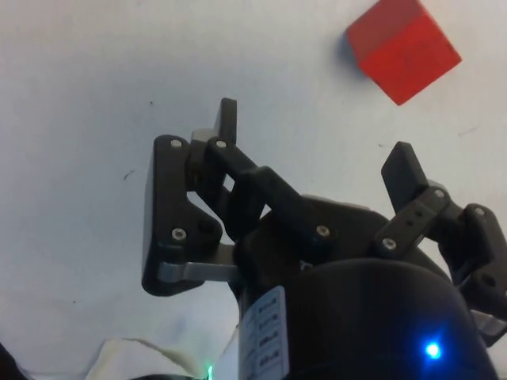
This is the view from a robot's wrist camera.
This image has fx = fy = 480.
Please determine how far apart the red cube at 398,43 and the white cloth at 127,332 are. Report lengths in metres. 0.484 metres
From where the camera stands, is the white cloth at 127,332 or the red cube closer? The red cube
